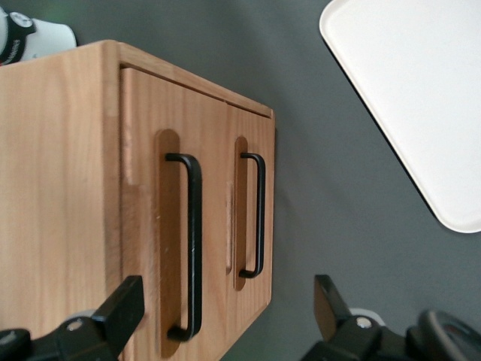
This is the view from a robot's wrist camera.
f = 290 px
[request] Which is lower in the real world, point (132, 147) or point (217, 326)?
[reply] It's point (217, 326).
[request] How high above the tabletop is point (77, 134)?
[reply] Its height is 338 mm.
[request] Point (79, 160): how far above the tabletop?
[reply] It's 338 mm up.
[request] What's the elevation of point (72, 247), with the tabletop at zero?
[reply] It's 339 mm up.
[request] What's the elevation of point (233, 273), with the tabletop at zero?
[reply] It's 150 mm up.
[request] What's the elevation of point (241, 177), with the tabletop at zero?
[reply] Its height is 129 mm.
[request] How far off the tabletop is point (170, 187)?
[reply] Its height is 278 mm.
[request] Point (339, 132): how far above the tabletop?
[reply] Its height is 0 mm.
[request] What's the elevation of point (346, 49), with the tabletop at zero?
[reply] It's 0 mm up.
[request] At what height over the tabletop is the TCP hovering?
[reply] The drop is 345 mm.
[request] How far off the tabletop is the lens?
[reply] The camera is at 473 mm.
